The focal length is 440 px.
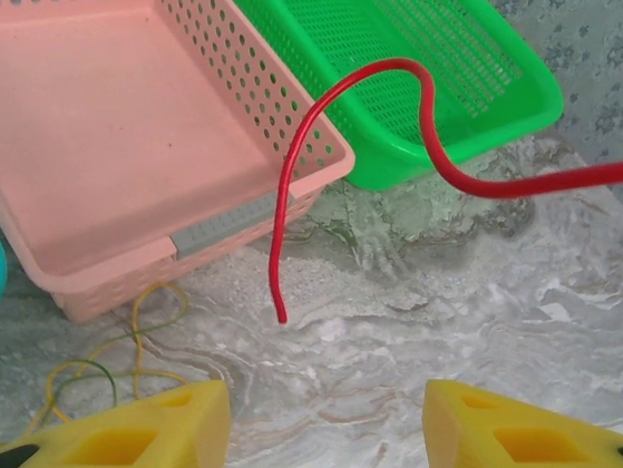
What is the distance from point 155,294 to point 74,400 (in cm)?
7.8

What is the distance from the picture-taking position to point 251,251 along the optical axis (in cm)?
33.8

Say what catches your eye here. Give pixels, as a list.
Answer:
- red cable [276,262]

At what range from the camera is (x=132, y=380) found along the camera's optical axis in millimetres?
267

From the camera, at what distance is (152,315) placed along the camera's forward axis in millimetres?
290

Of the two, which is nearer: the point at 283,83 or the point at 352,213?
the point at 283,83

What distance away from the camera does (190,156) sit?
36.0cm

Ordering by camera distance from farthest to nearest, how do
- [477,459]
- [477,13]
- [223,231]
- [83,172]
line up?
[477,13] → [83,172] → [223,231] → [477,459]

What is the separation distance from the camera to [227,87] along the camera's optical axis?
39.0 centimetres

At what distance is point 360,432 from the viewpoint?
0.29 metres

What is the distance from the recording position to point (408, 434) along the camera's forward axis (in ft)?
1.00

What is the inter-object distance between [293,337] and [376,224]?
0.13 m

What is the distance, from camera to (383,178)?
37.6cm

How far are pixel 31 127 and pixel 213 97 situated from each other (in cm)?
14.7

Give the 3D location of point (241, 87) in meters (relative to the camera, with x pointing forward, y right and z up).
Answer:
(0.375, -0.060, 0.125)

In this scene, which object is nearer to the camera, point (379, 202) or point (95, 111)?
point (95, 111)

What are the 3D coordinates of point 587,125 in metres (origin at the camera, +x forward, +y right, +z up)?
(0.611, 0.393, 0.155)

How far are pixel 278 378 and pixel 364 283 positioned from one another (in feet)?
0.35
